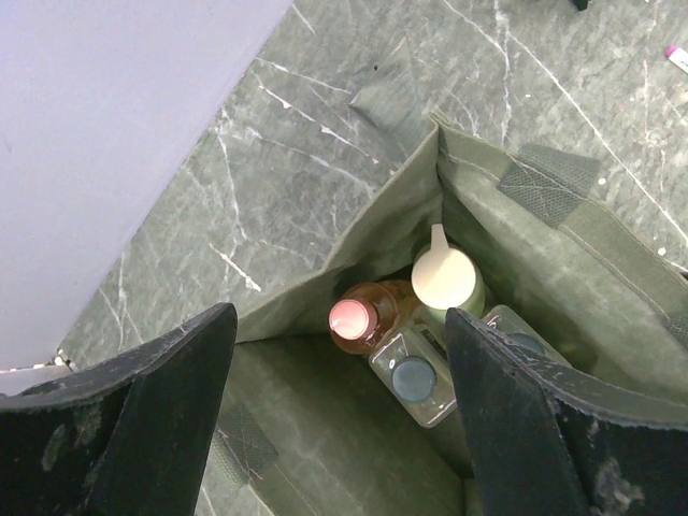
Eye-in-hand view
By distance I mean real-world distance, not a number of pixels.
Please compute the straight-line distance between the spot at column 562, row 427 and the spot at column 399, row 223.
0.267 meters.
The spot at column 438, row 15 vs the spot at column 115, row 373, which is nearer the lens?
The spot at column 115, row 373.
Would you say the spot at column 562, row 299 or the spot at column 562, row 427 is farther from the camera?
The spot at column 562, row 299.
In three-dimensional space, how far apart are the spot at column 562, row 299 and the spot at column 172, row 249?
0.521 meters.
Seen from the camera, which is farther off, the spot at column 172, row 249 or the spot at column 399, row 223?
The spot at column 172, row 249.
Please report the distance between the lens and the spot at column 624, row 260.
0.213 meters.
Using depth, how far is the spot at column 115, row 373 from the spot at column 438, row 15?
0.592 meters.
